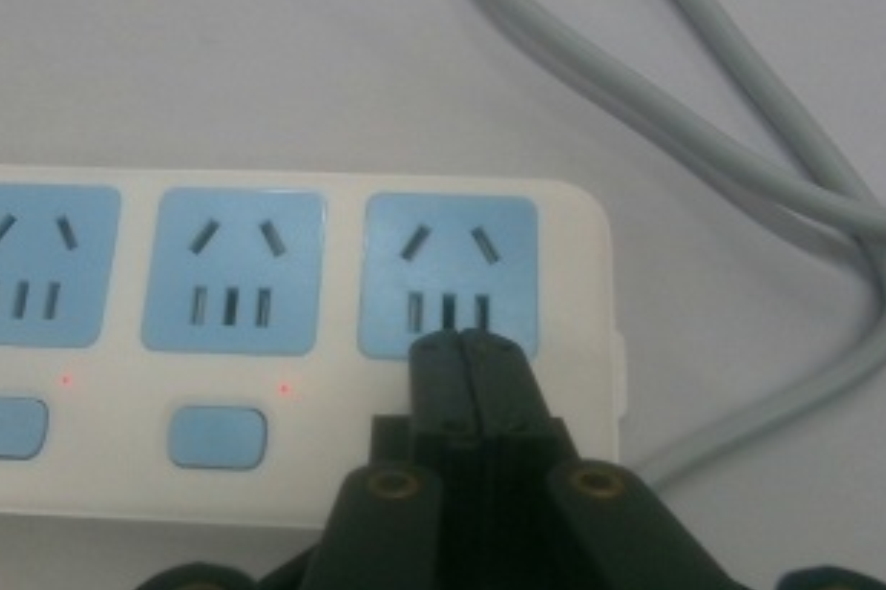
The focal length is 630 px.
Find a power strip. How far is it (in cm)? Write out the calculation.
Position in the image: (102, 343)
Edges: (205, 518), (213, 173)
Apparent size = √((213 - 205)² + (518 - 173)²) = 345 px
Actual size ≈ 6.8 cm
Distance from the camera = focal length · actual size / apparent size = 630 · 6.8 / 345 = 12.4 cm
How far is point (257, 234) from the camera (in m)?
0.125
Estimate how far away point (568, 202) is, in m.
0.126
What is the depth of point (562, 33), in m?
0.163
